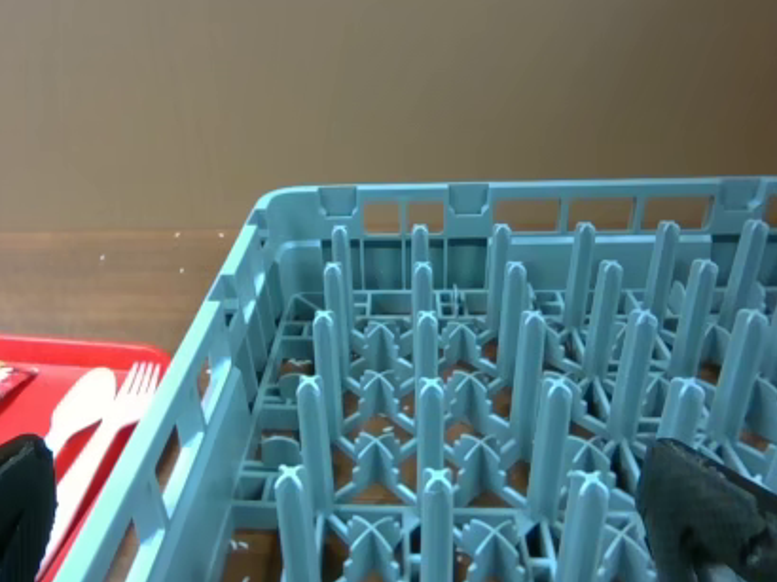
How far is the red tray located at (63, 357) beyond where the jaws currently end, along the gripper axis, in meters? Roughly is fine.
Approx. 0.29 m.
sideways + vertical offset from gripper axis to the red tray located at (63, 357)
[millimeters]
206 mm left; 188 mm down.
